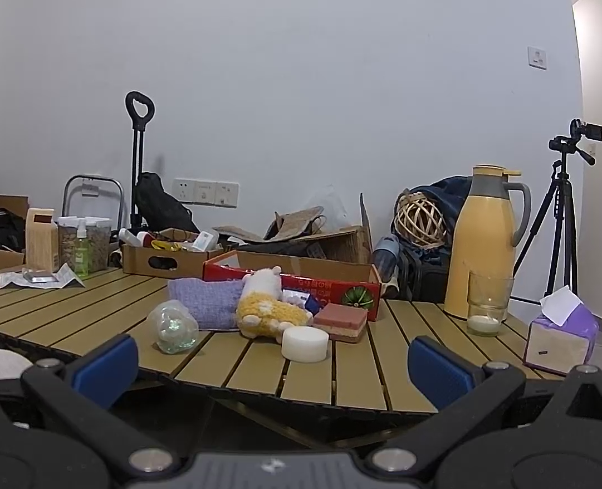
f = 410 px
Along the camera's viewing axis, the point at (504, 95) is five feet out.
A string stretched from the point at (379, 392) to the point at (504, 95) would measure five feet.
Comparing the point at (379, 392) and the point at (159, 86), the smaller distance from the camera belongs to the point at (379, 392).
